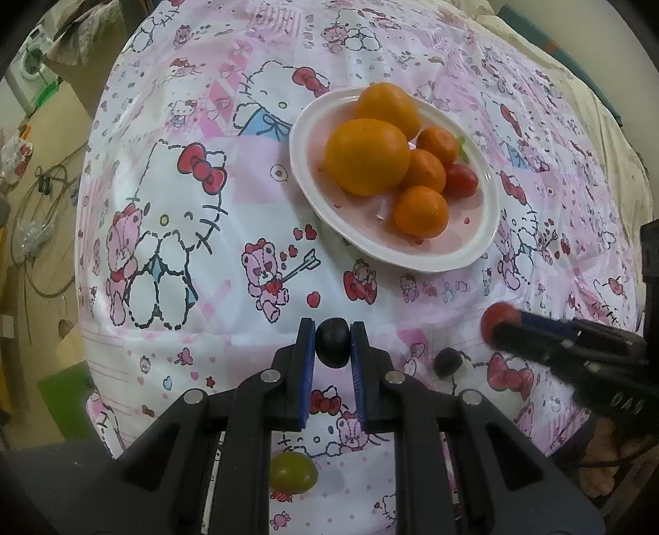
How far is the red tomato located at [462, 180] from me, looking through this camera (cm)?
approx. 19.8 cm

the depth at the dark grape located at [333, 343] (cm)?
approx. 11.1 cm

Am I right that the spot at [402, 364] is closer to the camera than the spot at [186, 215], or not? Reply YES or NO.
NO

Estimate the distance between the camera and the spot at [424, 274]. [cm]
approx. 18.8 cm

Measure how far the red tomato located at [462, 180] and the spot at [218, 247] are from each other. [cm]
approx. 20.6 cm

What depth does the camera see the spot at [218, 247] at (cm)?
approx. 14.8 cm

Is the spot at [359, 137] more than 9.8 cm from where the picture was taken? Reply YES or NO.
YES

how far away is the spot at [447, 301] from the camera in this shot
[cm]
approx. 18.5 cm

